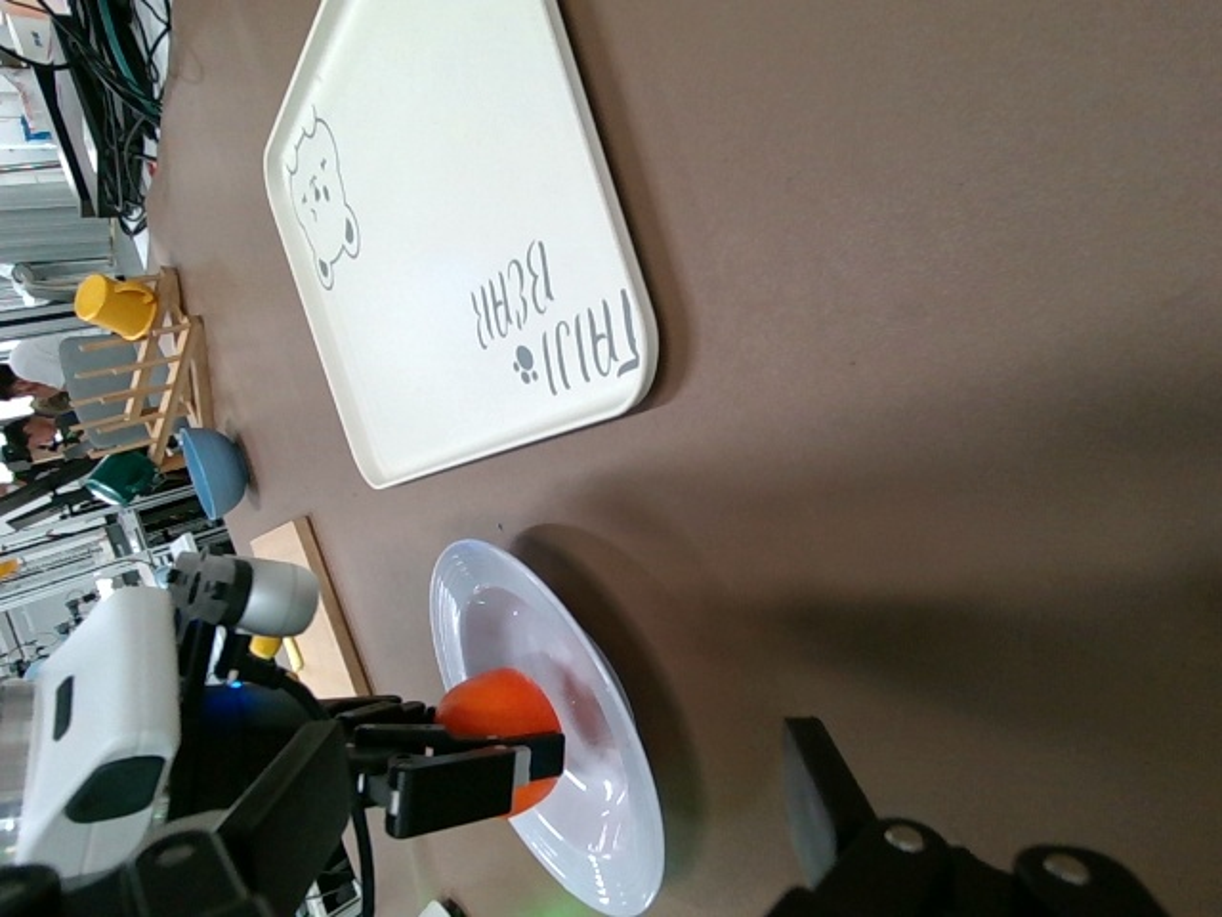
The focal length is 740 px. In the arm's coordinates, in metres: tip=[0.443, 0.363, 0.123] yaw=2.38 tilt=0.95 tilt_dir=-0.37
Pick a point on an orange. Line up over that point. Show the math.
Orange: pixel (499, 702)
Going straight down, the gripper lands at: (887, 545)
Offset right in the picture ≈ -0.171 m
Offset up in the picture ≈ -0.155 m
Picture right, in the arm's axes = (cos(yaw), sin(yaw)) = (cos(2.38), sin(2.38)) = (-0.724, 0.690)
Picture up, in the arm's axes = (-sin(yaw), cos(yaw)) = (-0.690, -0.724)
Move = offset right * picture right + offset up * picture up = -0.171 * (-0.724, 0.690) + (-0.155) * (-0.690, -0.724) = (0.231, -0.006) m
New position = tip + move = (0.443, 0.363) + (0.231, -0.006) = (0.674, 0.357) m
Distance to move = sqrt(0.231^2 + (-0.006)^2) = 0.231 m
Lined up before the move (within 0.02 m)? 0.231 >= 0.02, so no
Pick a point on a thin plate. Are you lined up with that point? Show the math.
Thin plate: pixel (443, 199)
Going straight down, the gripper lands at: (887, 545)
Offset right in the picture ≈ -0.267 m
Offset up in the picture ≈ 0.086 m
Picture right, in the arm's axes = (cos(yaw), sin(yaw)) = (cos(2.38), sin(2.38)) = (-0.724, 0.690)
Picture up, in the arm's axes = (-sin(yaw), cos(yaw)) = (-0.690, -0.724)
Move = offset right * picture right + offset up * picture up = -0.267 * (-0.724, 0.690) + 0.086 * (-0.690, -0.724) = (0.134, -0.246) m
New position = tip + move = (0.443, 0.363) + (0.134, -0.246) = (0.577, 0.117) m
Distance to move = sqrt(0.134^2 + (-0.246)^2) = 0.280 m
Lined up (within 0.02 m)? 0.280 >= 0.02, so no
